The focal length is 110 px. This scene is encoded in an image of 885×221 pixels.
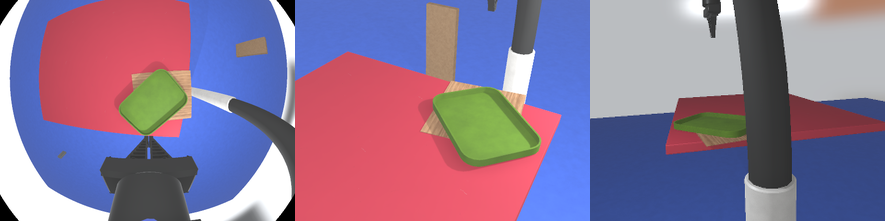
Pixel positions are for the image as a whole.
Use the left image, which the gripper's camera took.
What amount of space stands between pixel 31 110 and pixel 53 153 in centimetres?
113.2

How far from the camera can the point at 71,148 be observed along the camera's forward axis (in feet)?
5.14

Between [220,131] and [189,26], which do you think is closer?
[189,26]

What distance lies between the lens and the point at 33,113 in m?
1.39

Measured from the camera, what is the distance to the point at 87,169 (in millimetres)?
1711

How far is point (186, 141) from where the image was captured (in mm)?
1485

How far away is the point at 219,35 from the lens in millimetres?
1024

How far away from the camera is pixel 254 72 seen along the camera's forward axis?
1141 mm

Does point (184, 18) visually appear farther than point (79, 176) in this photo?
No

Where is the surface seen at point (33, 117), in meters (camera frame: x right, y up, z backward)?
(-2.639, -0.167, -1.410)

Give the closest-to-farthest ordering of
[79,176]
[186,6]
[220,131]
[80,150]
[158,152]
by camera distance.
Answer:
1. [158,152]
2. [186,6]
3. [220,131]
4. [80,150]
5. [79,176]

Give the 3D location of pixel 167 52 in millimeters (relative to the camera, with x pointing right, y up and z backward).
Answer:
(88, 253, -406)

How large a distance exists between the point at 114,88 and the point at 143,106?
154mm

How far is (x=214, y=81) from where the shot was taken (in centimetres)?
122.9

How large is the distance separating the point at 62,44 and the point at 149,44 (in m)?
0.49

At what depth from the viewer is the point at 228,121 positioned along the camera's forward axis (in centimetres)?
139.9

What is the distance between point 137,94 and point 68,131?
172.8 centimetres
